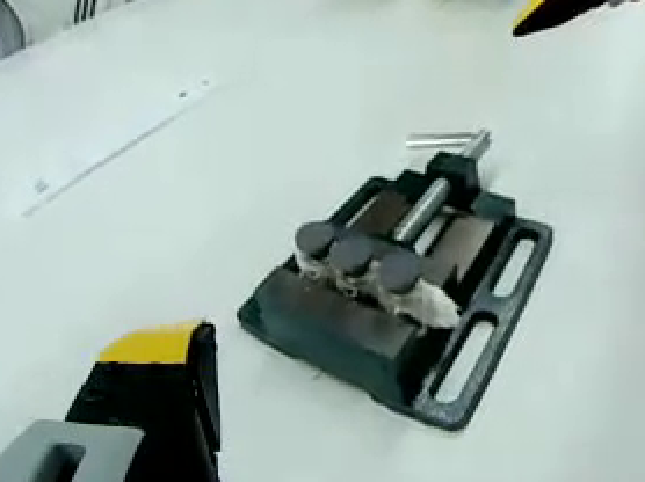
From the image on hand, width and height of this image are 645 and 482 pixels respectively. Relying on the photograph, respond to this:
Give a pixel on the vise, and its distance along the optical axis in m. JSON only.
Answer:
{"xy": [404, 279], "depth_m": 0.210}

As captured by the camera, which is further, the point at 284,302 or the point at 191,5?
the point at 191,5

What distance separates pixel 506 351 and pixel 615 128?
263 mm

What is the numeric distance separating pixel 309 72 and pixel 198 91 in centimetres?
13.4

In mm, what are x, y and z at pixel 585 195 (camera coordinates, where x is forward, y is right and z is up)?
(313, 186, 28)

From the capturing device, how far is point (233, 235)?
34.4 cm

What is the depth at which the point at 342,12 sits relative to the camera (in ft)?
2.356

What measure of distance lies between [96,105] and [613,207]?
0.573 meters

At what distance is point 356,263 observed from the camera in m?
0.217

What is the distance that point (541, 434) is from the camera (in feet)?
0.654

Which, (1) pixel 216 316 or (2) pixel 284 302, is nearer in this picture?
(2) pixel 284 302

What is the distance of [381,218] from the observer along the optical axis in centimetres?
29.5

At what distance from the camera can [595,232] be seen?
28.4 centimetres

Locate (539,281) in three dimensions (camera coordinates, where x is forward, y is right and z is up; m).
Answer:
(0.267, 0.123, -0.027)

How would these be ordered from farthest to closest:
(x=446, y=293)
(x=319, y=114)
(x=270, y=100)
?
(x=270, y=100) → (x=319, y=114) → (x=446, y=293)

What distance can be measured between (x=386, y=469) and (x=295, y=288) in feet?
0.306

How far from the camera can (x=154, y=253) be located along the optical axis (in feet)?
1.117

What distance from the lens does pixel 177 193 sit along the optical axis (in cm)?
39.2
